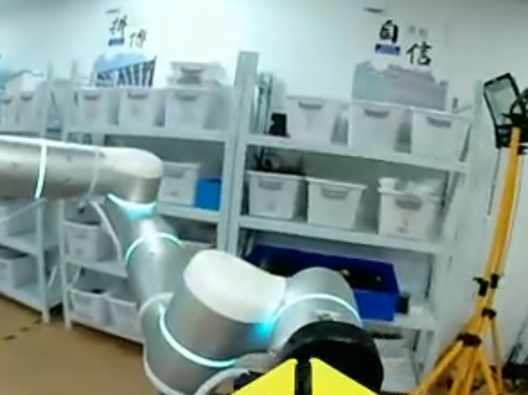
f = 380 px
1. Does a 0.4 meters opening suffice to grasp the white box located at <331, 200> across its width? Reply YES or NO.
YES.
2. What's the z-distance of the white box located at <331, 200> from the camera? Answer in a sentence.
It's about 1.86 meters away.
